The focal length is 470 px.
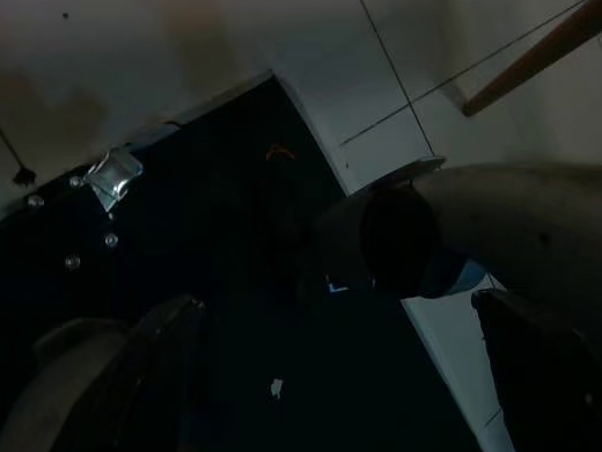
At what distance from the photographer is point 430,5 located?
0.857 m

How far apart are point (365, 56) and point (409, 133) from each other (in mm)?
158

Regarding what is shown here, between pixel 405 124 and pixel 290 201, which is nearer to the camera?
pixel 290 201

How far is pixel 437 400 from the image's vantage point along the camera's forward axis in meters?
0.841

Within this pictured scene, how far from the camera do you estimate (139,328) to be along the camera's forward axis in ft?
0.303

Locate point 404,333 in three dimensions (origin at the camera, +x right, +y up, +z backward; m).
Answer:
(0.177, -0.183, -0.809)

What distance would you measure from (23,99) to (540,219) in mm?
538

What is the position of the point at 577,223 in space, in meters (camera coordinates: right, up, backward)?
(0.130, 0.001, -0.225)

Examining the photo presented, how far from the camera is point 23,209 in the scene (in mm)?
514

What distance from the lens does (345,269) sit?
446 millimetres

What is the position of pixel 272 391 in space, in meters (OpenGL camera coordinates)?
(-0.040, -0.232, -0.659)

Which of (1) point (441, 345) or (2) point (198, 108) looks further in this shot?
(1) point (441, 345)

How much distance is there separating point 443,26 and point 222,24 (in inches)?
17.25

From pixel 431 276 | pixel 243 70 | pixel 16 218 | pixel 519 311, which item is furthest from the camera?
pixel 243 70

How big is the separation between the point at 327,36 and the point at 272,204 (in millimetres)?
294

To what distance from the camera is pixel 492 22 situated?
94.3 centimetres

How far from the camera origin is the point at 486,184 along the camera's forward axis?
0.938 feet

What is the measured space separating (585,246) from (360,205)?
199 mm

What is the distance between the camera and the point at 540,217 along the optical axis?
0.800ft

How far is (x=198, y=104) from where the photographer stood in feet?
2.048

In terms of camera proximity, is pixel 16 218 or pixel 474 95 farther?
pixel 474 95

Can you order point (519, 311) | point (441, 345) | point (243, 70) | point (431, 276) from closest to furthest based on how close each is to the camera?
point (519, 311)
point (431, 276)
point (243, 70)
point (441, 345)

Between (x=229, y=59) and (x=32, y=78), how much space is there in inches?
9.73
